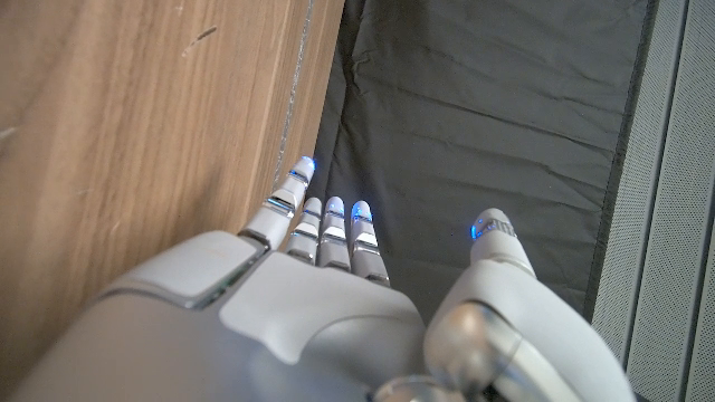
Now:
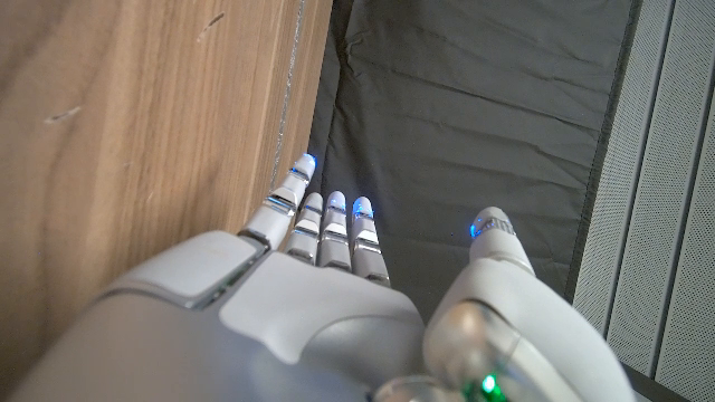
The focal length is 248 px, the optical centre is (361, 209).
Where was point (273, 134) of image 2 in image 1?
[272, 152]
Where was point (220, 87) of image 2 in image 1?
[210, 104]
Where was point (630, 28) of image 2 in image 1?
[642, 49]
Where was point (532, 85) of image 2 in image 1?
[542, 104]
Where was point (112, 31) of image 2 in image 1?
[66, 41]
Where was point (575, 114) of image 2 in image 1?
[588, 134]
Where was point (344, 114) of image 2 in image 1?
[349, 131]
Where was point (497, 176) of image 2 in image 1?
[507, 197]
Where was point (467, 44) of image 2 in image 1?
[475, 63]
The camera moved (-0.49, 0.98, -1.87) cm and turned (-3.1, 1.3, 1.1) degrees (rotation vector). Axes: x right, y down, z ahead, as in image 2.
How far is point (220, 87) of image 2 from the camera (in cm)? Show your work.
Match in image 1: (210, 104)
Lens distortion: small, but non-square pixels can throw off triangulation
Depth ≈ 18.2 cm
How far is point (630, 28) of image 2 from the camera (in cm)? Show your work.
Match in image 1: (642, 49)
Lens distortion: small, but non-square pixels can throw off triangulation
Depth ≈ 69.1 cm
